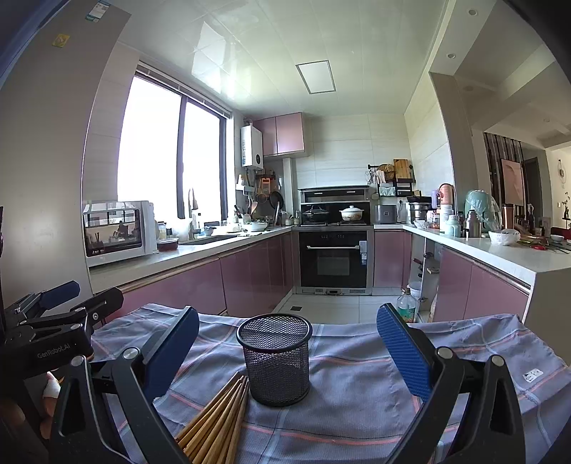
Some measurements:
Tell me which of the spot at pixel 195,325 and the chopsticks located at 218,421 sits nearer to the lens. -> the spot at pixel 195,325
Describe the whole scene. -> In the foreground, a black mesh holder stands on a blue-grey checked cloth beside a bundle of thin wooden sticks, with black gripper jaws on either side. Behind it is a bright kitchen with purple cabinets, pale counters, a built-in oven and a pot on the stove. A large window lets in daylight on the left, and the counter on the right is crowded with kitchen items.
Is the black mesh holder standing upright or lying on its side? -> It is standing upright.
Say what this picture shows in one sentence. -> A black gripper reaches over a cloth-covered surface with a black mesh holder and a bundle of wooden sticks, in a kitchen with purple cabinets.
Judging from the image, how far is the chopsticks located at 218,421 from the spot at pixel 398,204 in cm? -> 277.8 centimeters
